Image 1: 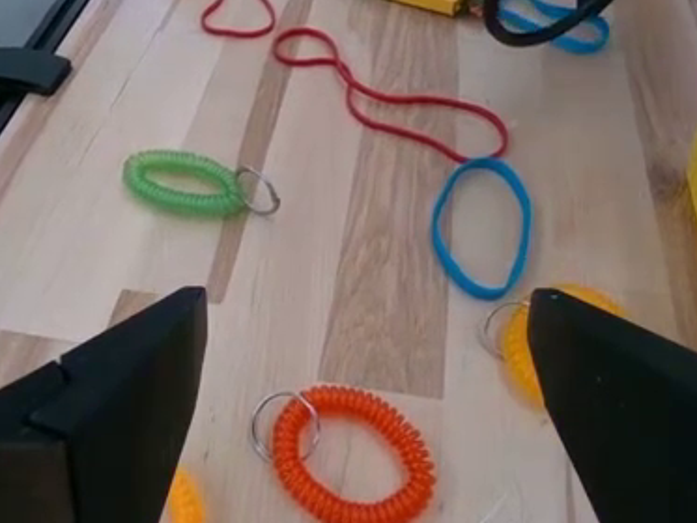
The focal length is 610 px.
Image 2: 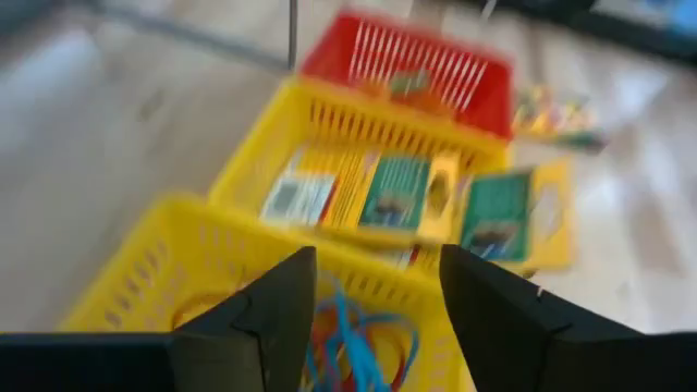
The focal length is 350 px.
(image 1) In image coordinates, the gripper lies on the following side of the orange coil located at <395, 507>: left.
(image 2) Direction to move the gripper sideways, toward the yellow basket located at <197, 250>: left.
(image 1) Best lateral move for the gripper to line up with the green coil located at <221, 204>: left.
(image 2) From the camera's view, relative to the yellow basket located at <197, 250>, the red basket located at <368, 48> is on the right.
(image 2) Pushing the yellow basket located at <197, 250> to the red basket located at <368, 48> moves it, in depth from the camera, farther
